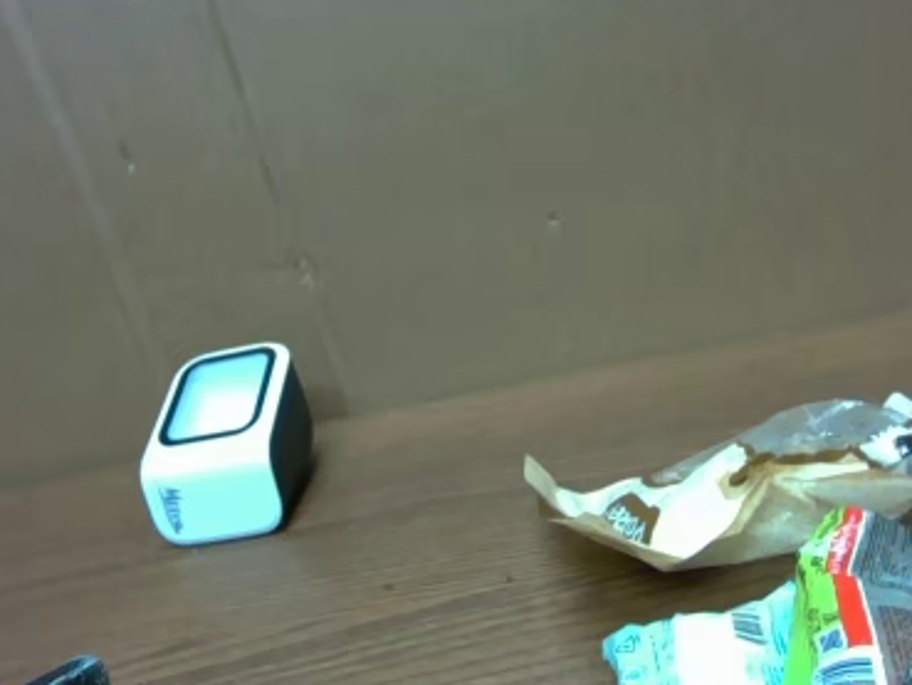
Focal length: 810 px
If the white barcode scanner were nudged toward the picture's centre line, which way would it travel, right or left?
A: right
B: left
A
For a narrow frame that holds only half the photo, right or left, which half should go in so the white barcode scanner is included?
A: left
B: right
A
